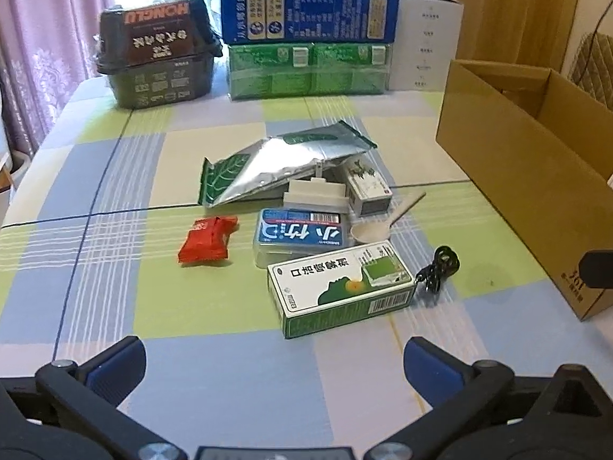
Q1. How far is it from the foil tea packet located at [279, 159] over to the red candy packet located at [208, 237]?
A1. 0.111 meters.

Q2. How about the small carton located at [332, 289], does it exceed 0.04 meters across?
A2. Yep.

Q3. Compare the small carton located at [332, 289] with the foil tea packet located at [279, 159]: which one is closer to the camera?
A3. The small carton.

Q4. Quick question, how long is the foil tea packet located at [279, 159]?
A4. 0.192 meters.

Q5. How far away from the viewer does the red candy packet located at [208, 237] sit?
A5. 0.369 meters.

